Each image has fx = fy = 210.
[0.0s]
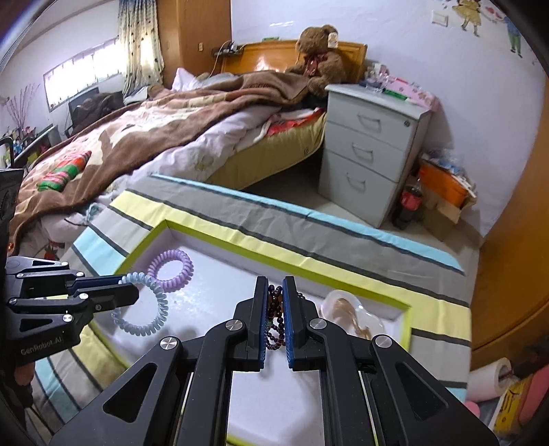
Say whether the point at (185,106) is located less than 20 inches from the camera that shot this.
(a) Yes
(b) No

b

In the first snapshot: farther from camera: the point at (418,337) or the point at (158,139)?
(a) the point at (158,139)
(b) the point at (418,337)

a

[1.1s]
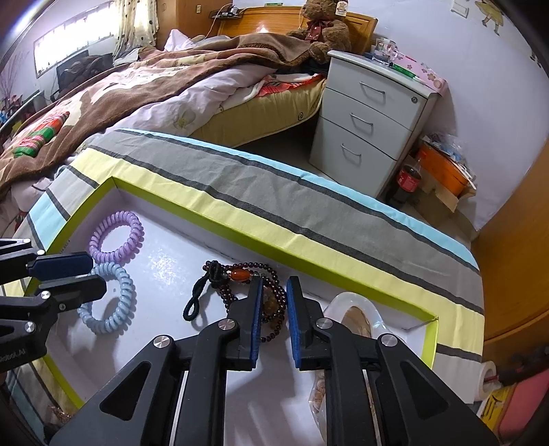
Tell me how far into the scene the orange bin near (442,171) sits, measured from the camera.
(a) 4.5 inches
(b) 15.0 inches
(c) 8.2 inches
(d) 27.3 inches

d

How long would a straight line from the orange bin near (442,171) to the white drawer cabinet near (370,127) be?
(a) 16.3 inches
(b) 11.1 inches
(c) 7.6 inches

a

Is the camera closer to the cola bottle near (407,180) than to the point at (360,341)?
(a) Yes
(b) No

b

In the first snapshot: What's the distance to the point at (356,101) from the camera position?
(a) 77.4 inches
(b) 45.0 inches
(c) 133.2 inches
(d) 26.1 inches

d

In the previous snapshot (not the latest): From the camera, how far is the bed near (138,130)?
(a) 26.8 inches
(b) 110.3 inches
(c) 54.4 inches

a

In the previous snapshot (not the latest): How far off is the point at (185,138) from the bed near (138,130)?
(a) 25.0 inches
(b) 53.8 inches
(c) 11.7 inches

c

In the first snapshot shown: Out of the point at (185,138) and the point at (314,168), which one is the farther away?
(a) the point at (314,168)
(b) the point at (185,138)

a

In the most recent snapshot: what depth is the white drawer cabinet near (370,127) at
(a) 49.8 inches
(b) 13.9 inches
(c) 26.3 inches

c

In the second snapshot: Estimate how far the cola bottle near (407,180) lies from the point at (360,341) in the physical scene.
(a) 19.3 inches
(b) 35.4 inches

b

